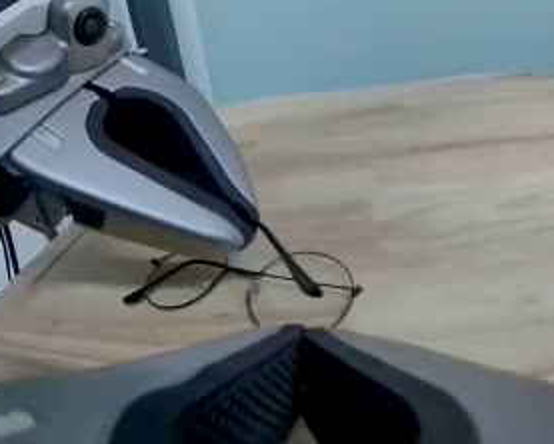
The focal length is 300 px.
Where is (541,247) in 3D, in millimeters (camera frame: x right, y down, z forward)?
(153, 19, 143)

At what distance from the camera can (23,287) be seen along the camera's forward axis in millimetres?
206

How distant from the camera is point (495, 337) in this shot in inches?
4.44

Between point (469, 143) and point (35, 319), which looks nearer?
point (35, 319)

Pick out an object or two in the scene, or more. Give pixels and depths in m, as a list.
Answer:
- wooden table [553, 217]: 0.159 m

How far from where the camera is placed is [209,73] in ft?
3.222

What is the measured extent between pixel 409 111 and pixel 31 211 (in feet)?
1.492

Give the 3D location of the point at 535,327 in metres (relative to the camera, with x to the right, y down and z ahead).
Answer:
(0.114, 0.051, 0.109)

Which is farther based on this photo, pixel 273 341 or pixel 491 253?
pixel 491 253

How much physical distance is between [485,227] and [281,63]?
0.943 meters

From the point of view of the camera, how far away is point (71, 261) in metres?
0.228

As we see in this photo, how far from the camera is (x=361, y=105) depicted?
48.1 cm

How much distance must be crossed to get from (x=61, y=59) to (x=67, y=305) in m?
0.154

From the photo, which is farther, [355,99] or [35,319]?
[355,99]

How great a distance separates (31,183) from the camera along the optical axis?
10.4 centimetres

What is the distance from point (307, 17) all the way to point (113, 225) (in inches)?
38.77

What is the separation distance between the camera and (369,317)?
140 millimetres

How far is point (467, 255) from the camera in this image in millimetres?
156
